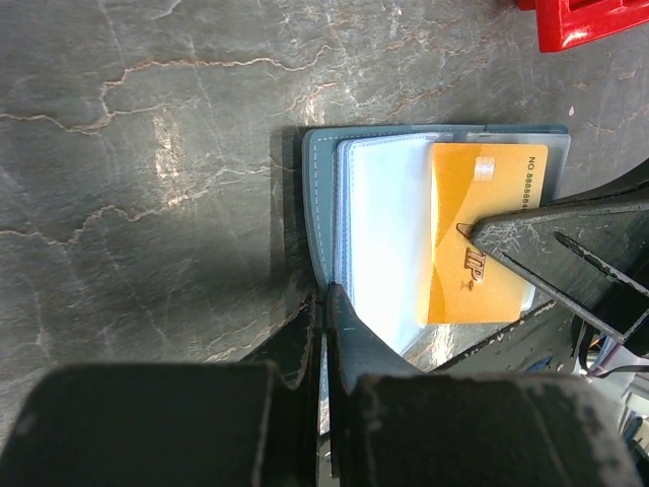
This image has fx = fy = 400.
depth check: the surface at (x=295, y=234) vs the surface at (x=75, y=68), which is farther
the surface at (x=295, y=234)
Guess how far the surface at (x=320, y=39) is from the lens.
12.8 centimetres
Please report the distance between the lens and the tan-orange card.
17.3 centimetres
